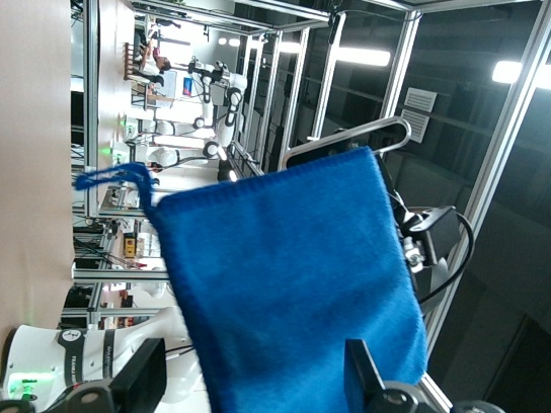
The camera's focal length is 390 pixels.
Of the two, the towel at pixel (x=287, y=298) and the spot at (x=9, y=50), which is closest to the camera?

the towel at pixel (x=287, y=298)

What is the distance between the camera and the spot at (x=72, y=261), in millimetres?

approx. 1481 mm

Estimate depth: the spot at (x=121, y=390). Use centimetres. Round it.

approx. 12 cm

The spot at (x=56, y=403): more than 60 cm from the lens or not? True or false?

true

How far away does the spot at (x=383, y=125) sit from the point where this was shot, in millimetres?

approx. 344 mm

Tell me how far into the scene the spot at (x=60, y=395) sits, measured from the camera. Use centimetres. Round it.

approx. 84 cm

